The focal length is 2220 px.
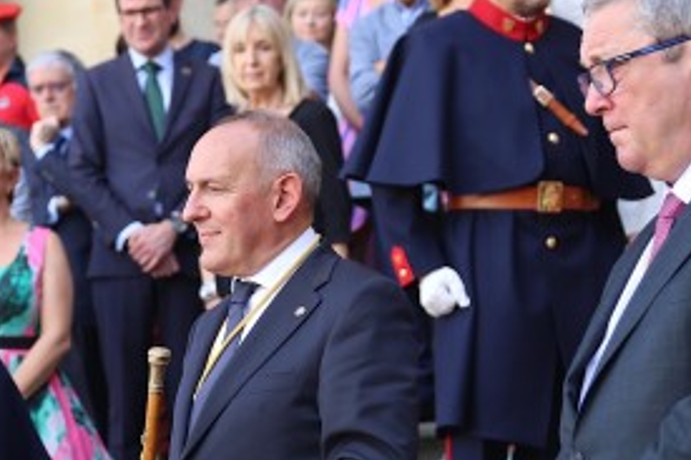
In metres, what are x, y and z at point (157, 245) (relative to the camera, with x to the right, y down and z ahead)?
(-0.67, 0.05, 7.91)

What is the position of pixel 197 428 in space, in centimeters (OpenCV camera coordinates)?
(-29, 39, 435)

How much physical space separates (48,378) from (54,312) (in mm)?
212

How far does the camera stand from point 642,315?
3.52m

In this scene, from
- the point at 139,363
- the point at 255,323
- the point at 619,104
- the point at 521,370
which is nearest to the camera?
the point at 619,104

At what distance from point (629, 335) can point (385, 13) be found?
538 cm

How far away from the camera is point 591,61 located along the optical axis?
11.7ft

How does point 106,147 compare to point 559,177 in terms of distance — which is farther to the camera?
point 106,147

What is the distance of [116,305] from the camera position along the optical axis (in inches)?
318

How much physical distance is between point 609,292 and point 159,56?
15.4 ft

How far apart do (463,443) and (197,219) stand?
2.23m

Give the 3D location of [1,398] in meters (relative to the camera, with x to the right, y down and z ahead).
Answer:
(-0.85, 0.42, 5.47)

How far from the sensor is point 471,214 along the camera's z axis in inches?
256

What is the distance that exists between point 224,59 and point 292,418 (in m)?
3.61

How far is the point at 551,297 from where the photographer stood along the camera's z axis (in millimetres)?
6403

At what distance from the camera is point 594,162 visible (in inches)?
254

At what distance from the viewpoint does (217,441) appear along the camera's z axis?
4313 mm

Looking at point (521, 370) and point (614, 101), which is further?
point (521, 370)

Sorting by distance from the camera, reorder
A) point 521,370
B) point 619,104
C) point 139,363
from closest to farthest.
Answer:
1. point 619,104
2. point 521,370
3. point 139,363

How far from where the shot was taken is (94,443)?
7197mm

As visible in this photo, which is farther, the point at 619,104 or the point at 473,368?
the point at 473,368

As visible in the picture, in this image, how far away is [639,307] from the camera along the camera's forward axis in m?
3.53

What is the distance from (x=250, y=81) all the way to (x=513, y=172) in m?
1.48
